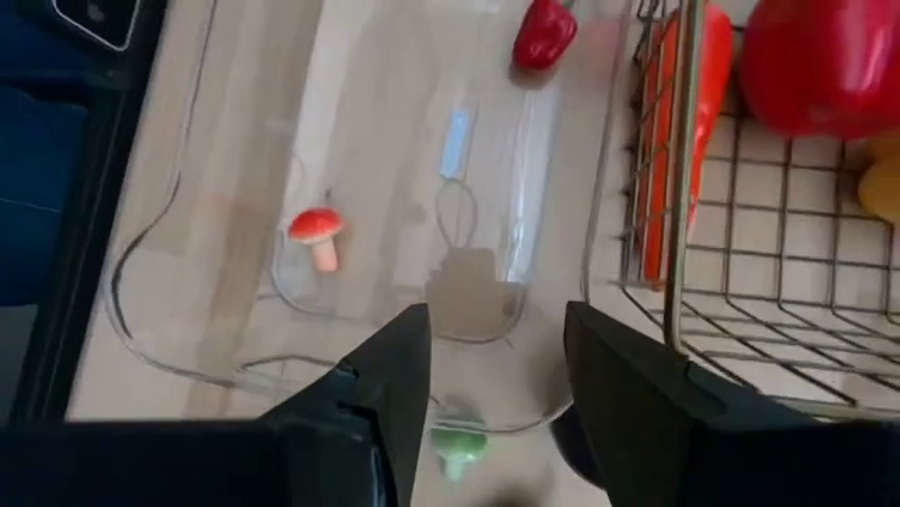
If the small mushroom near 317,230 slid a bit leftward in the camera's view, would the room between it and the gripper become smaller or larger?

Larger

From the camera's view, does the small mushroom near 317,230 add to the count of things on the gripper's left side?

Yes

If you slide a card upward over the picture from the bottom, which of the red radish near 543,34 or the small mushroom near 317,230 disappears sooner?

The small mushroom

